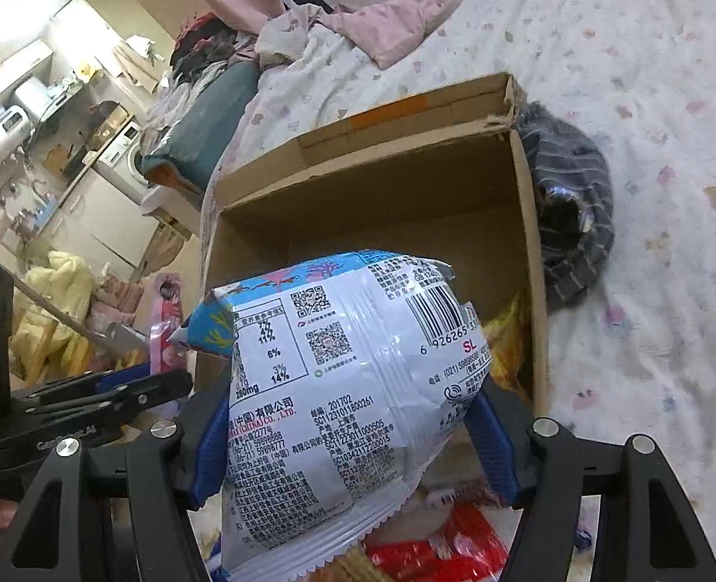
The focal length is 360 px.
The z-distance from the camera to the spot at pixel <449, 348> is 9.3 cm.
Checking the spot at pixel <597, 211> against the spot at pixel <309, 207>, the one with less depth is the spot at pixel <597, 211>.
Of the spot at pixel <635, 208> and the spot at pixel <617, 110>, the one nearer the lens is the spot at pixel <635, 208>.
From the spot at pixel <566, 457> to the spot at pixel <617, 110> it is 40.1 cm.
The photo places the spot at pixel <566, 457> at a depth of 6.4 cm.
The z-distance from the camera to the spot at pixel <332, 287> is 9.8 cm.
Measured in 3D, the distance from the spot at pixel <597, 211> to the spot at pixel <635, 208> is 6.4 cm.
